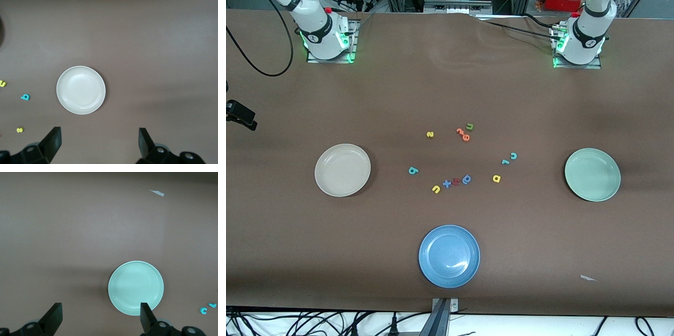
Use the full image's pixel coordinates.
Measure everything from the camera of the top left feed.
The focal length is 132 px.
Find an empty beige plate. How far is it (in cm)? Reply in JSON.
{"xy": [81, 90], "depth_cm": 54.7}
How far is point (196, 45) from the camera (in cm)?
51.3
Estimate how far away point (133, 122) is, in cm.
56.7
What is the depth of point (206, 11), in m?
0.494
